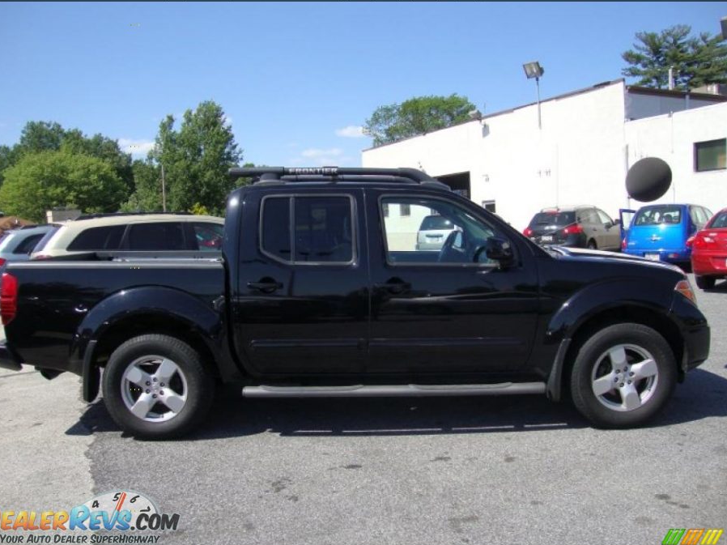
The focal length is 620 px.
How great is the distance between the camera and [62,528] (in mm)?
3460

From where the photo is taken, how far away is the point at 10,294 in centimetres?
459

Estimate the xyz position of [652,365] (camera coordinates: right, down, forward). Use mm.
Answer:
(2172, 701, 4657)

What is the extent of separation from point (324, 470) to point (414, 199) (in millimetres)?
2134

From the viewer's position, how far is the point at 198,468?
419 cm

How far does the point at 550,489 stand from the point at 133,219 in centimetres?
761

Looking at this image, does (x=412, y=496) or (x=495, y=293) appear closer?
(x=412, y=496)

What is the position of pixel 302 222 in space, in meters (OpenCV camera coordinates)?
(-0.47, -0.39, 4.77)

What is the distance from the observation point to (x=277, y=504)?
364 cm

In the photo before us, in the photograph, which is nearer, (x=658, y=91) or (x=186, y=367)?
(x=186, y=367)

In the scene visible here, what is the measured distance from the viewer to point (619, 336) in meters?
4.61

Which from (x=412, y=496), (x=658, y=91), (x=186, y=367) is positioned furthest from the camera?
(x=658, y=91)

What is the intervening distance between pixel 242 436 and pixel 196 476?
74 centimetres

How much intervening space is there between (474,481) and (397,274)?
1.56 meters

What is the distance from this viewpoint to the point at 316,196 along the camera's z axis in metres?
4.81

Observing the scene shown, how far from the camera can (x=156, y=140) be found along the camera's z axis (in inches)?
2931

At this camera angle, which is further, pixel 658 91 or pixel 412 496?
pixel 658 91

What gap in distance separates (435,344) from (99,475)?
8.22 ft

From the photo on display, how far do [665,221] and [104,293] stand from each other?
14.1 meters

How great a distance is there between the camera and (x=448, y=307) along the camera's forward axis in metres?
4.59

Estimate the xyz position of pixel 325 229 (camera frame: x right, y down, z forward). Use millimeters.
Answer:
(-291, -332, 4760)

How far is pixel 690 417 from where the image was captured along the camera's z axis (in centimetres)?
494

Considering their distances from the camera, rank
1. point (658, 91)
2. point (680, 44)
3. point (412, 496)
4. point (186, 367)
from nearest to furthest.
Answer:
point (412, 496)
point (186, 367)
point (658, 91)
point (680, 44)
